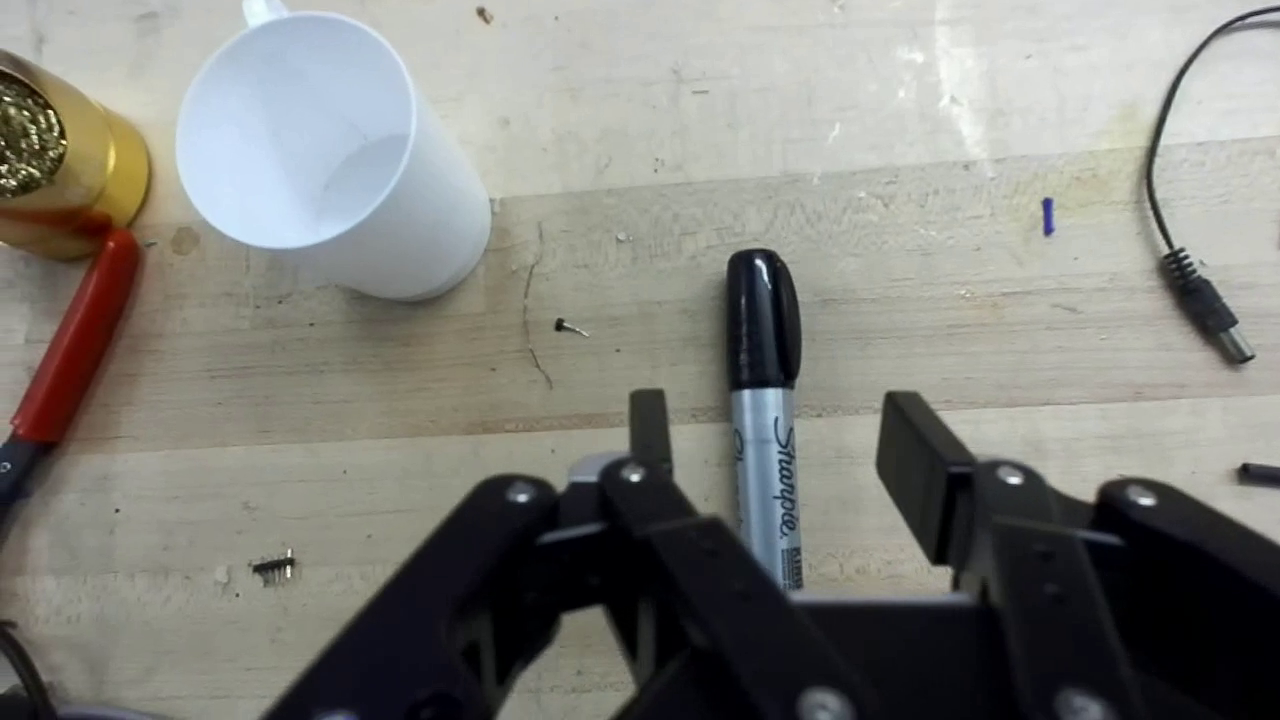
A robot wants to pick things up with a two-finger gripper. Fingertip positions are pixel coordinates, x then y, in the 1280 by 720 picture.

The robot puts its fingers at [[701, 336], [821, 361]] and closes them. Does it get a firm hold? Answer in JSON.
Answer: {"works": true}

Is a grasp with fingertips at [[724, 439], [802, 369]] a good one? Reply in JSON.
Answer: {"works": false, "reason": "finger_hits_object"}

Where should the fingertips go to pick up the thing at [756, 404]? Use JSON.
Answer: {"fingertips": [[699, 415], [825, 414]]}

